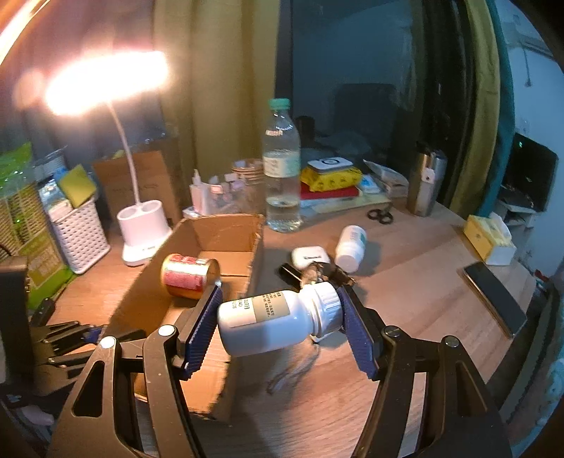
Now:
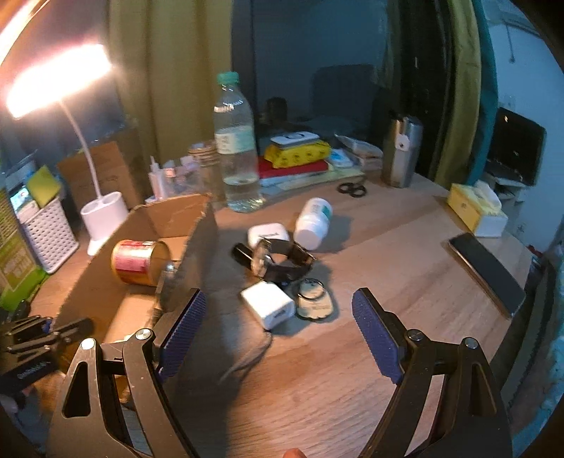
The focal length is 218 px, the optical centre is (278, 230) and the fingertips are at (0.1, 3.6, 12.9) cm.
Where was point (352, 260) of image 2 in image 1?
[383, 283]
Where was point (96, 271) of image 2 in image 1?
[144, 283]
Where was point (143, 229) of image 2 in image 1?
[189, 242]
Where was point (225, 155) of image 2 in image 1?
[273, 178]
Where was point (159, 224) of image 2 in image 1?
[203, 237]
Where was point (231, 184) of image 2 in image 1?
[274, 205]
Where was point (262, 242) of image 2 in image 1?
[312, 265]
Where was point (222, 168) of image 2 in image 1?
[266, 189]
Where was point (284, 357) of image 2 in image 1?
[331, 365]
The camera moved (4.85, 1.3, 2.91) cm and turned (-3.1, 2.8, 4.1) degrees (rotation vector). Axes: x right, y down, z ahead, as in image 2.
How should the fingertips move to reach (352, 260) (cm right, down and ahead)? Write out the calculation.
Same point in image 1: (383, 283)
Lens distortion: too large to triangulate
Depth by eye ≈ 26.5 cm
Right of the camera ≈ 9.4 cm
Down from the camera ≈ 3.8 cm
Offset = (right, down, depth) - fingertips = (9.4, 3.8, 26.5) - (0.1, 3.6, 12.9) = (9.3, 0.2, 13.6) cm
Would the fingertips close on that exact spot? no
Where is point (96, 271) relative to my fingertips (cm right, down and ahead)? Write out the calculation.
Same point in image 1: (144, 283)
Lens distortion: too large to triangulate
Depth by eye ≈ 18.4 cm
Right of the camera ≈ -21.2 cm
Down from the camera ≈ 4.8 cm
Offset = (right, down, depth) - fingertips = (-21.2, 4.8, 18.4) - (0.1, 3.6, 12.9) = (-21.3, 1.2, 5.5) cm
Would the fingertips close on that exact spot? no
